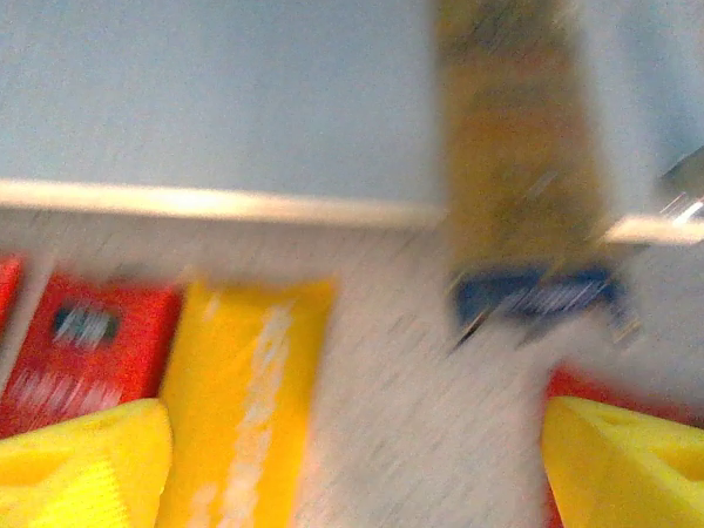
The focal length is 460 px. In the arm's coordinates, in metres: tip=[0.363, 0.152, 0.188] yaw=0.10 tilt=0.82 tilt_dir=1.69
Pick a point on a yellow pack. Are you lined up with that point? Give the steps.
Yellow pack: pixel (244, 358)
Spot straight below the gripper: (364, 422)
Error right in the picture ~ -0.064 m
Error up in the picture ~ 0.034 m
Picture right, in the arm's axes = (cos(yaw), sin(yaw)) = (cos(0.10), sin(0.10)) = (0.995, 0.100)
Picture up, in the arm's axes = (-sin(yaw), cos(yaw)) = (-0.100, 0.995)
Move = error right * picture right + error up * picture up = -0.064 * (0.995, 0.100) + 0.034 * (-0.100, 0.995) = (-0.067, 0.027) m
Target = tip + move = (0.363, 0.152) + (-0.067, 0.027) = (0.296, 0.179) m
Distance to move = sqrt((-0.067)**2 + 0.027**2) = 0.072 m
Lined up (within 0.02 m)? 0.072 >= 0.02, so no
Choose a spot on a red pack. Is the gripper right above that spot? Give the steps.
Red pack: pixel (93, 354)
Spot straight below the gripper: (364, 422)
Error right in the picture ~ -0.147 m
Error up in the picture ~ 0.036 m
Picture right, in the arm's axes = (cos(yaw), sin(yaw)) = (cos(0.10), sin(0.10)) = (0.995, 0.100)
Picture up, in the arm's axes = (-sin(yaw), cos(yaw)) = (-0.100, 0.995)
Move = error right * picture right + error up * picture up = -0.147 * (0.995, 0.100) + 0.036 * (-0.100, 0.995) = (-0.150, 0.021) m
Target = tip + move = (0.363, 0.152) + (-0.150, 0.021) = (0.213, 0.173) m
Distance to move = sqrt((-0.150)**2 + 0.021**2) = 0.151 m
Lined up (within 0.02 m)? 0.151 >= 0.02, so no
